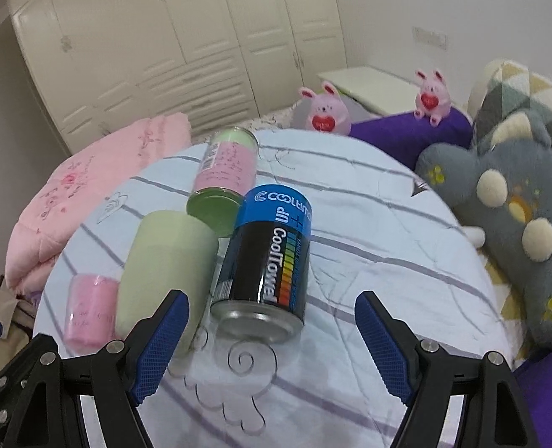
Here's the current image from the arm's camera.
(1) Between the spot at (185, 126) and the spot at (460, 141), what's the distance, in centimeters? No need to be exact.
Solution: 128 cm.
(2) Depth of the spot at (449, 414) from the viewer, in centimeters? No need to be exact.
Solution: 11 cm.
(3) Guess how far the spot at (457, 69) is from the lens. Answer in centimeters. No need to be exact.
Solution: 77 cm.
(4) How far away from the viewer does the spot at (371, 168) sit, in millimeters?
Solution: 301 mm.
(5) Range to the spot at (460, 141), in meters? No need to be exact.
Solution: 0.61 m.
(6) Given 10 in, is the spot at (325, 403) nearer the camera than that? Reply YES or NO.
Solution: YES.
